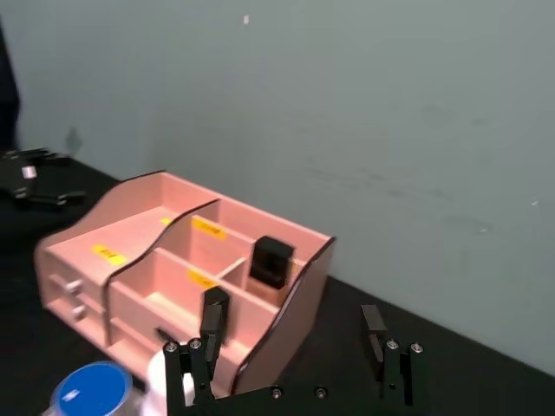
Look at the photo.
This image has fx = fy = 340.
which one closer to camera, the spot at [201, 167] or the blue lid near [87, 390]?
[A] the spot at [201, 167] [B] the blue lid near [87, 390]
B

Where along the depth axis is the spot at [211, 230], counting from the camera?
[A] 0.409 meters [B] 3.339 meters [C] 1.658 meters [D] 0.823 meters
A

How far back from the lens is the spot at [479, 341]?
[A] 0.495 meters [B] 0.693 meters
A

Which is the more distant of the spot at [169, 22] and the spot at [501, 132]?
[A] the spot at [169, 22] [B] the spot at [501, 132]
A

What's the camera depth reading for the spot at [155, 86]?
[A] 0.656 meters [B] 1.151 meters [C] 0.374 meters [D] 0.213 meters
A

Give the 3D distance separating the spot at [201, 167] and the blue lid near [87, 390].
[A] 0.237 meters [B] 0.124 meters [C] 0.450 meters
C

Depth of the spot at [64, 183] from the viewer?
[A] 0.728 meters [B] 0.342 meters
A

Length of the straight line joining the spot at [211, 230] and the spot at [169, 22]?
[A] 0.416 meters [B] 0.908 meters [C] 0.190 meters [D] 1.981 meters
A

